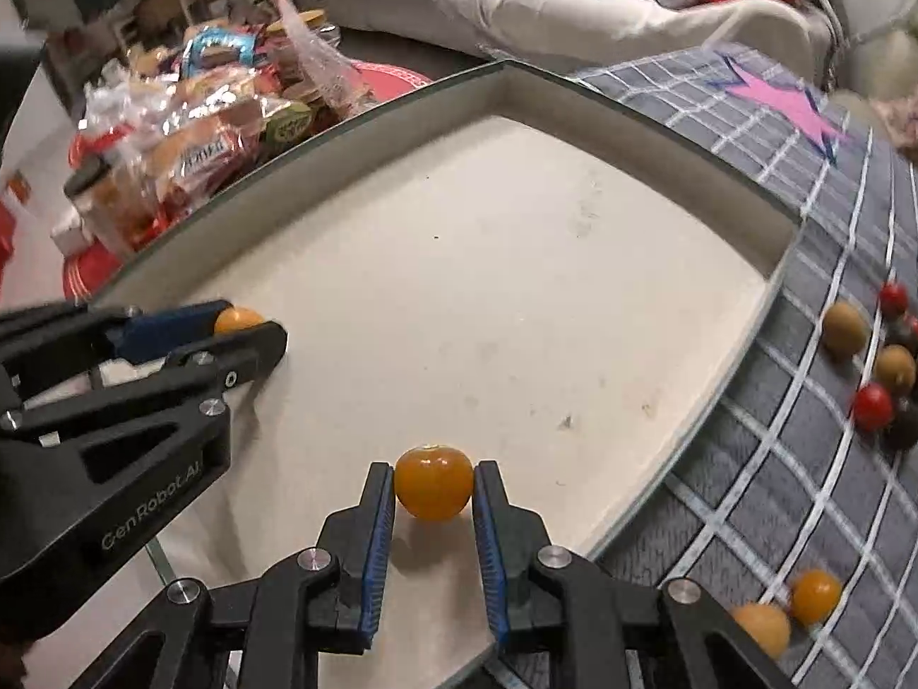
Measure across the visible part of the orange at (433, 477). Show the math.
Physical size ≈ 2.1 cm
Endpoints: (433, 445), (433, 521)
Apparent size = 521 - 445 = 76 px
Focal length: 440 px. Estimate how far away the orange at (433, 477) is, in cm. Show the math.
Distance from the camera = focal length × physical size / apparent size = 440 × 2.1 / 76 = 12.2 cm
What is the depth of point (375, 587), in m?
0.08
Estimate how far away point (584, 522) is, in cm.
12.8
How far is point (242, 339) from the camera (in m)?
0.14
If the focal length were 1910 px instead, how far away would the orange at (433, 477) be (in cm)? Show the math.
Distance from the camera = focal length × physical size / apparent size = 1910 × 2.1 / 76 = 52.8 cm
